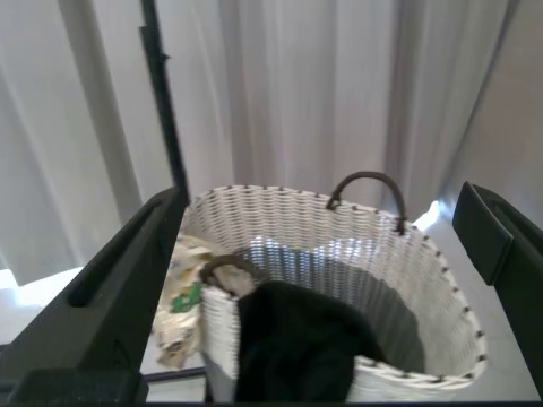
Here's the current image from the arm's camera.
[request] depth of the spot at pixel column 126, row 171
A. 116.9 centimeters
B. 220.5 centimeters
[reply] A. 116.9 centimeters
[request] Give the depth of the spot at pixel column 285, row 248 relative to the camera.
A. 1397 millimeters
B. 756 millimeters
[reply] B. 756 millimeters
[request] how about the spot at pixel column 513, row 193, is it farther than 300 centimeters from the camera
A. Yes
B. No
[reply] B. No
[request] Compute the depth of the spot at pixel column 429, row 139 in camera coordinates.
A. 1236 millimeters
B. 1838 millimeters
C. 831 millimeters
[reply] A. 1236 millimeters
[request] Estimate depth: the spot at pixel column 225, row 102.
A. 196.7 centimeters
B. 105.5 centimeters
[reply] B. 105.5 centimeters
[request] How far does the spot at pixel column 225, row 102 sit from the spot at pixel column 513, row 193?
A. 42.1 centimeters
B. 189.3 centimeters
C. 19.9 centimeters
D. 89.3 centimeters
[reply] D. 89.3 centimeters
